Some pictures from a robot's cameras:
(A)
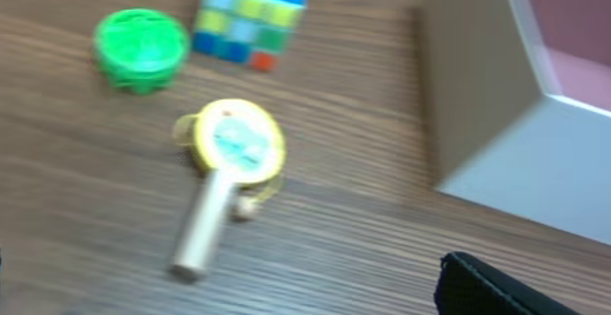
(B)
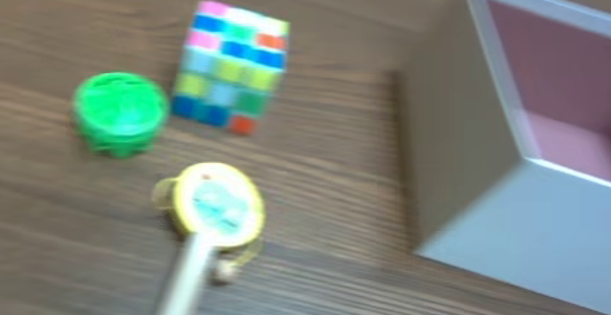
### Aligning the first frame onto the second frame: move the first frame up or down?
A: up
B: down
B: down

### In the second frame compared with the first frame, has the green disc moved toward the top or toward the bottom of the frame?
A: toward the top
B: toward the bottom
B: toward the bottom

